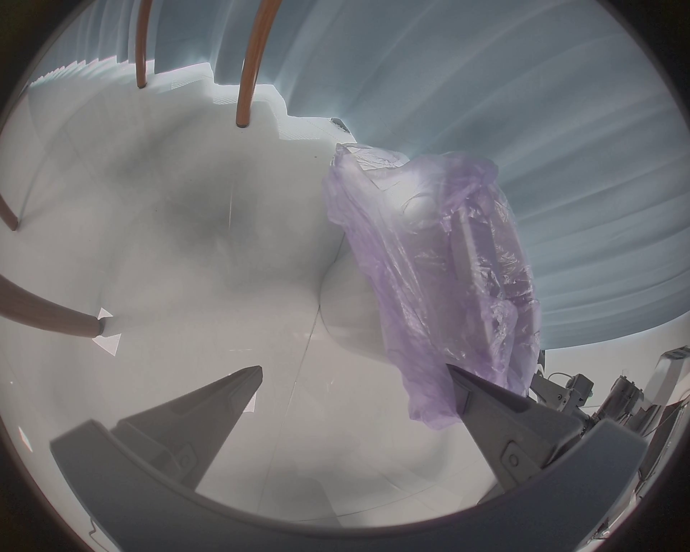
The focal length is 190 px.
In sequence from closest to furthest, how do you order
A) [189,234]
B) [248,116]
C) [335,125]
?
[189,234] → [248,116] → [335,125]

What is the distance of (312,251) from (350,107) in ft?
1.173

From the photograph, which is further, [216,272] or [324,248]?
[324,248]

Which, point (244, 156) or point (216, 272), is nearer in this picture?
point (216, 272)

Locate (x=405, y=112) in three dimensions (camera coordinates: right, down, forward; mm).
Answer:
(114, -306, 264)

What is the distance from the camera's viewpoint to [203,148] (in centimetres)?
23.6

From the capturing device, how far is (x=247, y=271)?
243 mm

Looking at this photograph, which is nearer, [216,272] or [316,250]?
[216,272]

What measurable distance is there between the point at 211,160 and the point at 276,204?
0.472 feet

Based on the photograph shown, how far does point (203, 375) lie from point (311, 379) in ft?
0.475

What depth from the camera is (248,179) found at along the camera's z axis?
27.0 centimetres

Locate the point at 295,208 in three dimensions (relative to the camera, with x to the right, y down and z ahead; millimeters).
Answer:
(-84, -118, 303)

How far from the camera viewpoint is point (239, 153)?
27.0cm

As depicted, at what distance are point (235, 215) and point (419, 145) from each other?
0.425 meters

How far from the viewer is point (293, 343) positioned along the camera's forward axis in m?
0.248

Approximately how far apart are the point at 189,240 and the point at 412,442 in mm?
539

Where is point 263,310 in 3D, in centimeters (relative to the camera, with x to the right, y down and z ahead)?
(-11.0, 4.5, 24.0)

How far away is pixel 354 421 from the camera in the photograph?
25.4 centimetres

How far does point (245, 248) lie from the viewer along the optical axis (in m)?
0.248

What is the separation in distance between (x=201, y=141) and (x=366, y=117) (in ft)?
1.096

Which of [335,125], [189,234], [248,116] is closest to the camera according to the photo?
[189,234]

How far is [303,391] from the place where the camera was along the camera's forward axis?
234mm

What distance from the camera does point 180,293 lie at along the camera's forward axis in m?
0.189
